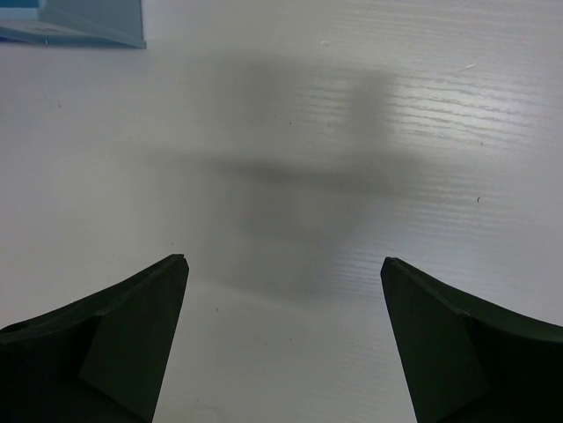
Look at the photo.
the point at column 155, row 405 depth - 0.12 m
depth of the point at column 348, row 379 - 0.24 m
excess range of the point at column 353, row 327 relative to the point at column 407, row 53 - 0.05 m
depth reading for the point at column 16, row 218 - 0.27 m
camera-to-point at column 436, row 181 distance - 0.19 m
